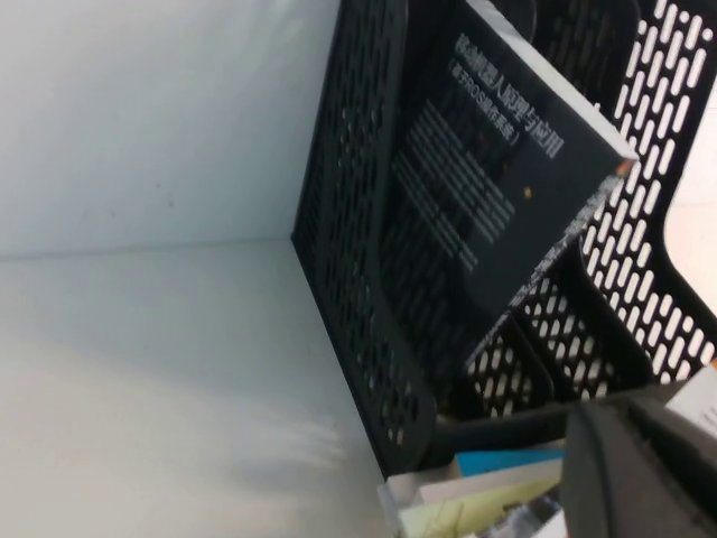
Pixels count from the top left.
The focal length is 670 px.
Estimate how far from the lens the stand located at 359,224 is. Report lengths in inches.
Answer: 19.4 in.
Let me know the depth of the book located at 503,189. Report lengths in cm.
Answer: 40.6 cm.
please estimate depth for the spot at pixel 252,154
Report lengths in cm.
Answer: 54.4 cm.
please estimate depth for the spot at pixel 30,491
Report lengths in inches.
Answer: 16.1 in.
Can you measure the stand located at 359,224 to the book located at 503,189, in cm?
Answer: 12.3 cm.
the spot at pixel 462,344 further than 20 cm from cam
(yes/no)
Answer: Yes.
